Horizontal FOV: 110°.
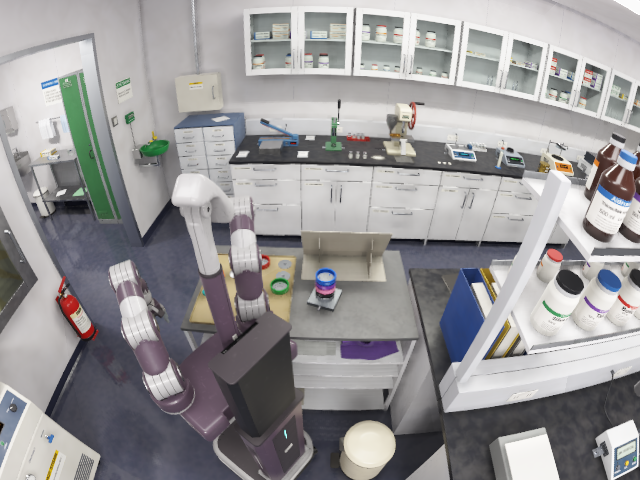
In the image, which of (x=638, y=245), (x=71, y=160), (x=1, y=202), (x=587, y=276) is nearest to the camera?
(x=638, y=245)

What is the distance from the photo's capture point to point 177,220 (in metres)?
3.46

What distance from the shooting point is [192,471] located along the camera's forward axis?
4.806 ft

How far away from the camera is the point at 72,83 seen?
2.37 metres

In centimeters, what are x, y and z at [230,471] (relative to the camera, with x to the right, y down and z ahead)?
(-49.9, 129.1, 149.4)

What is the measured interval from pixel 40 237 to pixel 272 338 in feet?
6.38

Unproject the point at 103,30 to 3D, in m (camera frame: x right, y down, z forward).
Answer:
(-1.787, -1.729, 1.946)

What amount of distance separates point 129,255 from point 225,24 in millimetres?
2423

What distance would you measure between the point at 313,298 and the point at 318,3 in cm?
254.5

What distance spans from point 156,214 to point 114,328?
4.957 ft

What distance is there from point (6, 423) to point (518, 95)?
4.23 meters

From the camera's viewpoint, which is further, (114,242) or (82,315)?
(114,242)

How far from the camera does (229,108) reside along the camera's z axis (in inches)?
120.42

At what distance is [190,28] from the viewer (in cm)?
254.4

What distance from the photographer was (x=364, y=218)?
9.746 feet

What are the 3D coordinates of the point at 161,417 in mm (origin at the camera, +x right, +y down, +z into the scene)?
(-995, 1114, 1716)

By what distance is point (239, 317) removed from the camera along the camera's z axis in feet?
3.35

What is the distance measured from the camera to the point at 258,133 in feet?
10.38

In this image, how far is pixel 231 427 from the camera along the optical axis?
1.50 meters

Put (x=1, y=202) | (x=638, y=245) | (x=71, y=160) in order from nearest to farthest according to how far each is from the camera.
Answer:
(x=638, y=245) < (x=1, y=202) < (x=71, y=160)

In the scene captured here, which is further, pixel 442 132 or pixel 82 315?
pixel 442 132

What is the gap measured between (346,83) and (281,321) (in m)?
2.70

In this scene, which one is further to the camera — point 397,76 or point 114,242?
point 114,242
